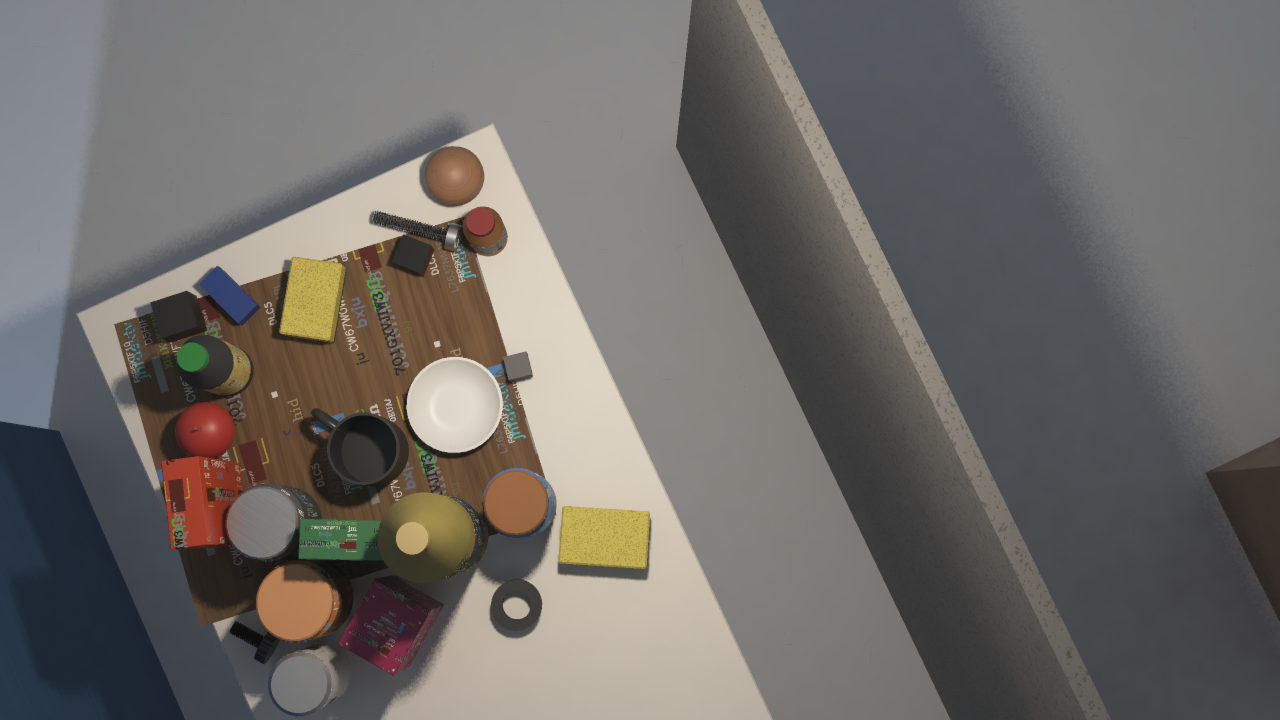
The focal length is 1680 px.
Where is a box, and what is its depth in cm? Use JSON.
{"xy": [391, 624], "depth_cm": 173.5}
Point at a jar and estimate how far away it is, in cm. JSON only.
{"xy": [304, 600], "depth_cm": 174.4}
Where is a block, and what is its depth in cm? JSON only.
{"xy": [413, 255], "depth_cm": 186.6}
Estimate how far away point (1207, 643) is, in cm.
248.6
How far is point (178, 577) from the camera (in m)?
2.49
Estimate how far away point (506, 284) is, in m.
1.90
